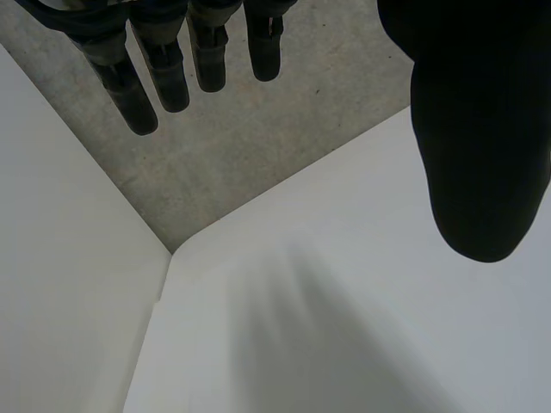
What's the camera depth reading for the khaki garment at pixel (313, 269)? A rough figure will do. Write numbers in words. not in frame
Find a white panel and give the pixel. (60, 284)
